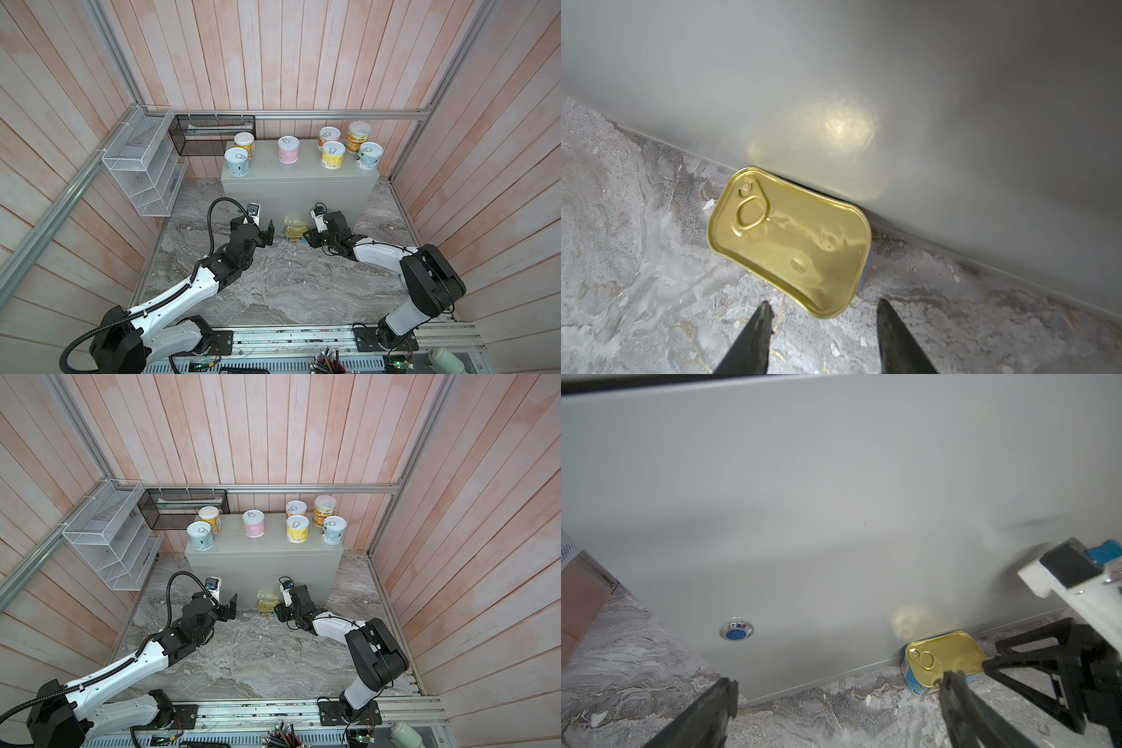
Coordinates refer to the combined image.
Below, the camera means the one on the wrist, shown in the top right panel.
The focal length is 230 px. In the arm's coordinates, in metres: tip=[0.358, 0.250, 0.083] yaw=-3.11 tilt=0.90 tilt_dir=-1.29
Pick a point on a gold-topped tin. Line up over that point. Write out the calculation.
Gold-topped tin: pixel (790, 241)
Where the gripper would land: (832, 308)
Offset right in the image: about -0.023 m
Offset up in the image: about 0.032 m
Image right, in the arm's axes = (cos(yaw), sin(yaw)) = (cos(-3.11), sin(-3.11)) = (-1.000, -0.032)
Image up, in the arm's axes = (-sin(yaw), cos(yaw)) = (0.032, -1.000)
Move = offset right * image right + offset up * image up = -0.023 * (-1.000, -0.032) + 0.032 * (0.032, -1.000) = (0.024, -0.031) m
New position = tip + move = (0.358, 0.250) + (0.024, -0.031) = (0.382, 0.219) m
Distance to move = sqrt(0.024^2 + (-0.031)^2) = 0.039 m
Lined up before moving (within 0.02 m)? 0.039 >= 0.02, so no
